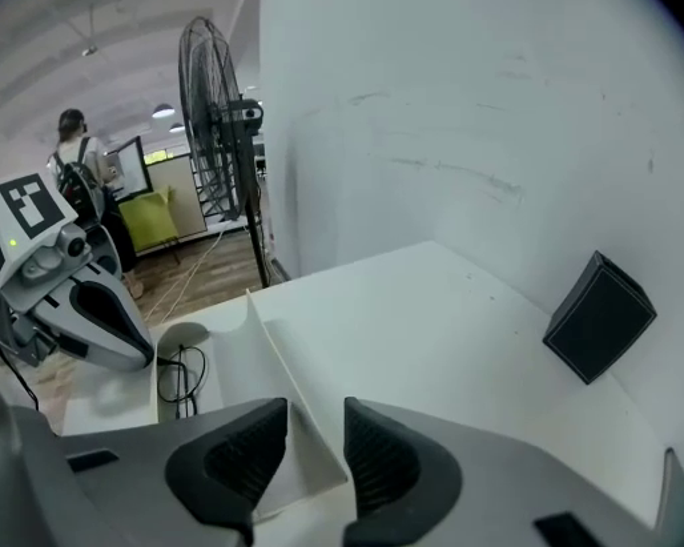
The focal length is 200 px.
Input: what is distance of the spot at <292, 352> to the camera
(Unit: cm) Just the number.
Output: 17.6
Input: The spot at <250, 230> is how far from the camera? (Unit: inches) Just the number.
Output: 37.9
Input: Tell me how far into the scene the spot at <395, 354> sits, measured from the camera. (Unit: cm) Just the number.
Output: 18.5
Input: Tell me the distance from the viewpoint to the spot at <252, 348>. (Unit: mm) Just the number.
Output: 172
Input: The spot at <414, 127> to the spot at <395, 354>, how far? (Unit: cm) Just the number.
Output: 45.1
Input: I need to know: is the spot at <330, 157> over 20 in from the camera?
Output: Yes
